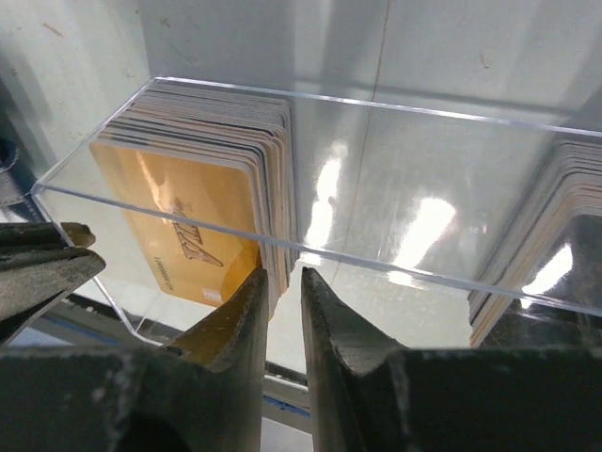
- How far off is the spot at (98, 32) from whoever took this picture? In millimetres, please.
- 139 mm
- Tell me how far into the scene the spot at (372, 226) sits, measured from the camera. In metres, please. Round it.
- 0.17 m
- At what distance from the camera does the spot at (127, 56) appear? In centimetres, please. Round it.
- 14 cm
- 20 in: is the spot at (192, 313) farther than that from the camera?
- no
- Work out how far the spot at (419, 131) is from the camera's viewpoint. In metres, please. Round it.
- 0.13 m
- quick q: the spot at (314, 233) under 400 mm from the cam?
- yes
